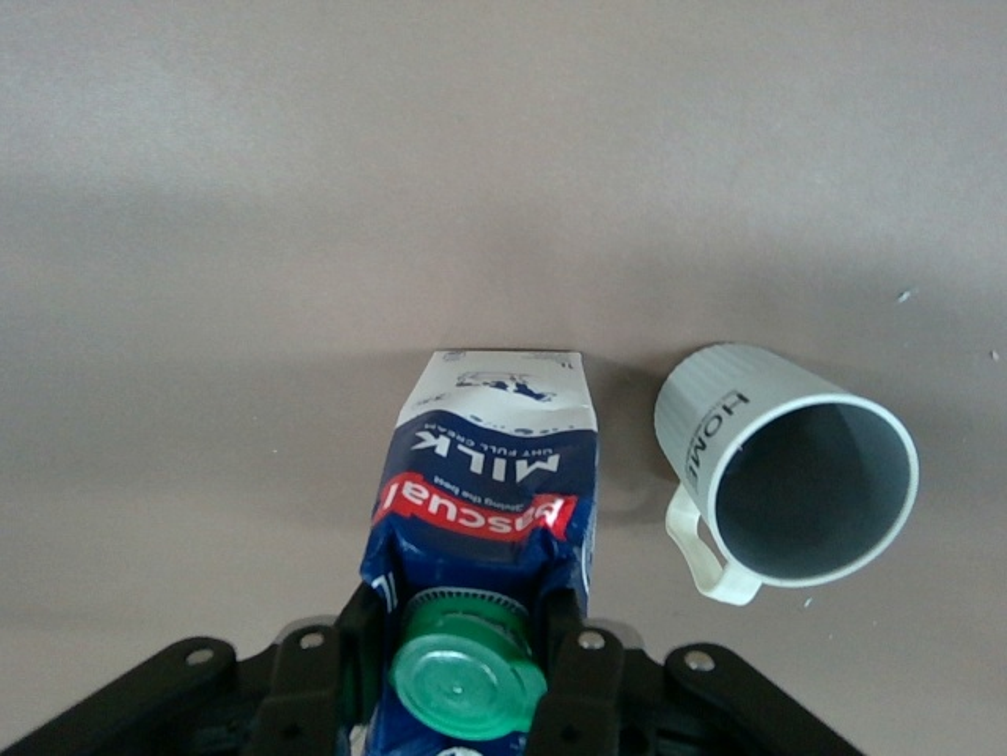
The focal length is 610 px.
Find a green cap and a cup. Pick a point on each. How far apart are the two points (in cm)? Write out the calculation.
Green cap: at (466, 676), depth ≈ 13.4 cm
Cup: at (798, 471), depth ≈ 30.0 cm
Offset across the image ≈ 15.4 cm
Depth offset = 30.0 - 13.4 = 16.6 cm
Distance = √(offset across the image² + depth offset²) = √(15.4² + 16.6²) = 22.6 cm
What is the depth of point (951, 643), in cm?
37.4
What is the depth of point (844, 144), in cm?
28.7
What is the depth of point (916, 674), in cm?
38.0
